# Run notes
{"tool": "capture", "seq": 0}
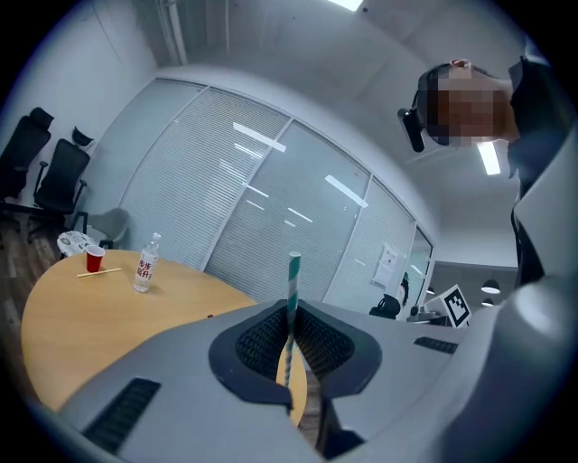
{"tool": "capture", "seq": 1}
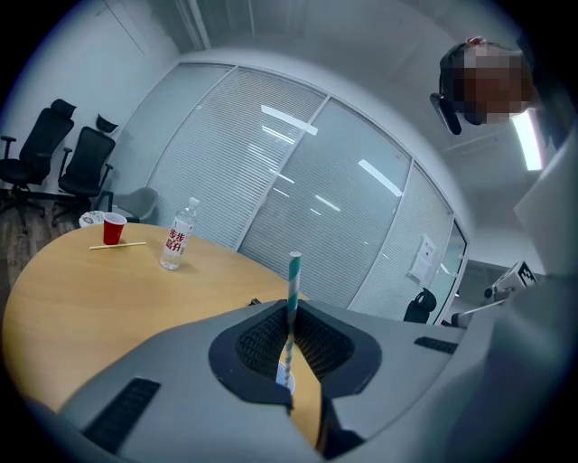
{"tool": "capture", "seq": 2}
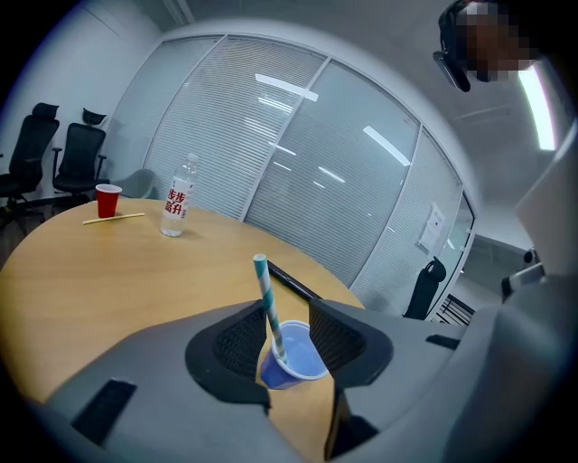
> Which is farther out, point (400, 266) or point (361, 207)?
Point (400, 266).
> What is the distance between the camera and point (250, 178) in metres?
0.90 m.
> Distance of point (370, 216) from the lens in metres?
1.01 m.
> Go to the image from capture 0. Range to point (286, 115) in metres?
1.15 m.
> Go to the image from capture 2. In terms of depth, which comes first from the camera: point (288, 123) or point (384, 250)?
Point (288, 123).
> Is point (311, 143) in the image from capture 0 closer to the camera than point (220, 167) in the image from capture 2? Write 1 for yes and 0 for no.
0
